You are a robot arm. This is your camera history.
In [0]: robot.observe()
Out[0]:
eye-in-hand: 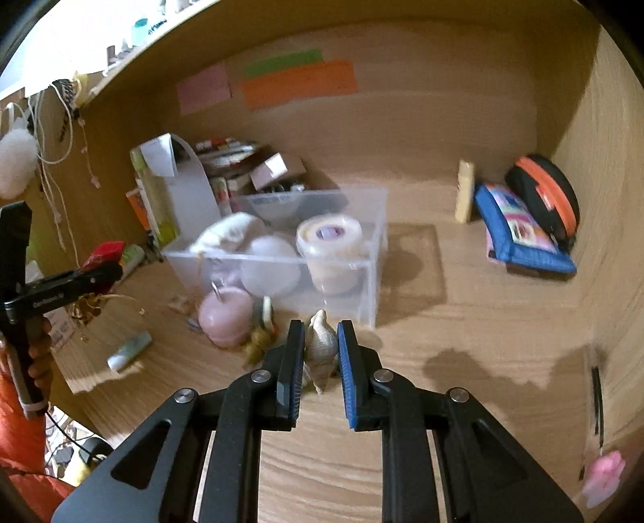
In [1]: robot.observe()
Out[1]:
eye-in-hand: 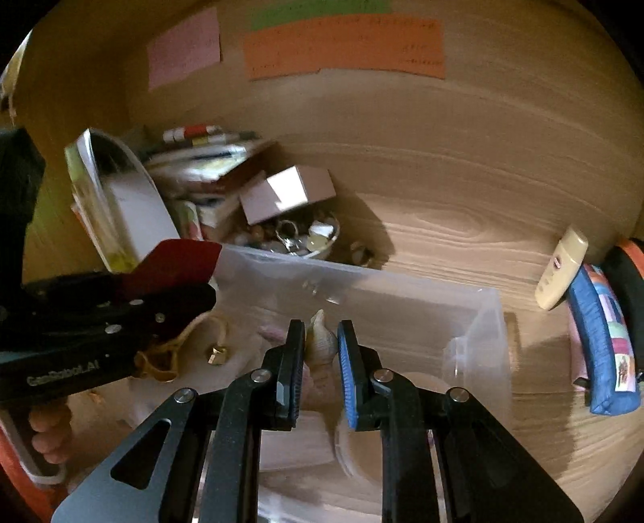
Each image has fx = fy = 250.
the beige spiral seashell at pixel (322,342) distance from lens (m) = 0.116
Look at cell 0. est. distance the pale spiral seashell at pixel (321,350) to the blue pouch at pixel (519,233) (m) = 0.264
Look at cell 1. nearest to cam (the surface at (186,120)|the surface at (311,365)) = surface at (311,365)
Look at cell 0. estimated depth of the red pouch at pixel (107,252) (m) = 0.192
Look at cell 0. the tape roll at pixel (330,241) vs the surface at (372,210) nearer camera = tape roll at pixel (330,241)
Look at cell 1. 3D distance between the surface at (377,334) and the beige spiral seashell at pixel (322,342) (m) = 0.112
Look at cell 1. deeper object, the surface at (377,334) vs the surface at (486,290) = surface at (377,334)
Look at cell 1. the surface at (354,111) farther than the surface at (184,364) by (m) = 0.096
